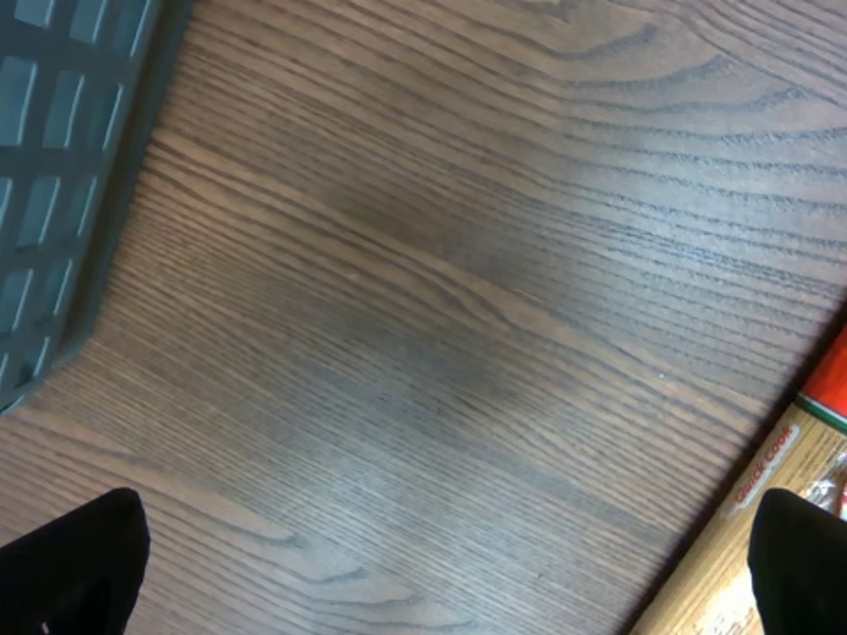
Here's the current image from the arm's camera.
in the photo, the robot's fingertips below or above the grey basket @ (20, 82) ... below
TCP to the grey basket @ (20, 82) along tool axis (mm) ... 109
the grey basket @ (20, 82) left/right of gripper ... left
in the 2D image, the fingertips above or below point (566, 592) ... above
